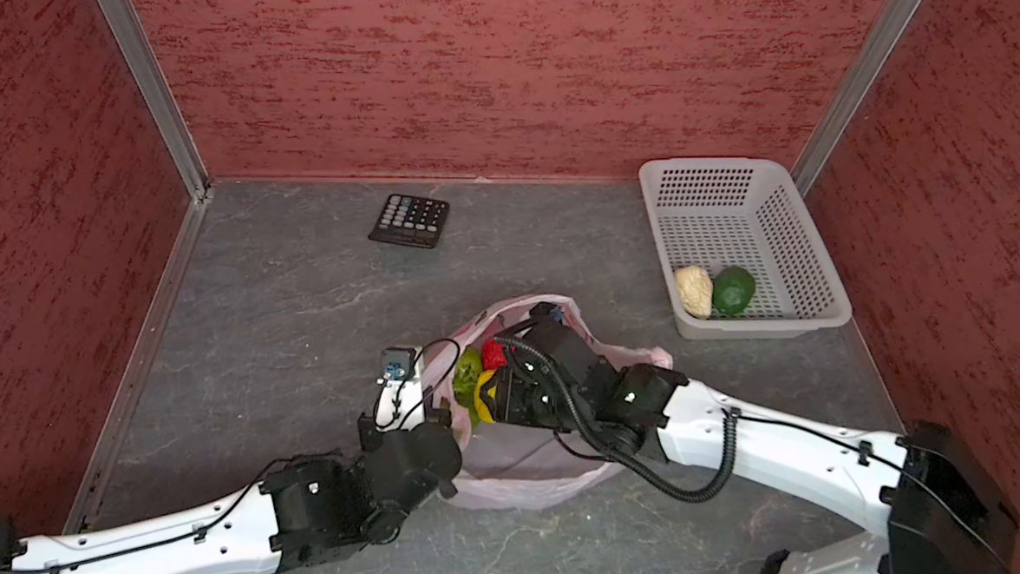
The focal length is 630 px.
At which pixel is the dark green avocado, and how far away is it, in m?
(734, 289), 1.001 m
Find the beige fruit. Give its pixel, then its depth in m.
(695, 287), 1.012 m
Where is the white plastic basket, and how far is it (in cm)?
(749, 214), 118.1 cm
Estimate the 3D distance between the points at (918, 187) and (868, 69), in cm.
22.7
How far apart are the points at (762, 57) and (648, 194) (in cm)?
29.4
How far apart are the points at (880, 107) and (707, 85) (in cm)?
27.7
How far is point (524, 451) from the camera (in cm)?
89.7
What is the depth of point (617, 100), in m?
1.120
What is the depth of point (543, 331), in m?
0.650
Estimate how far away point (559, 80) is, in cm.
108.3
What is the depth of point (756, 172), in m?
1.150
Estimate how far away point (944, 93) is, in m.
0.909
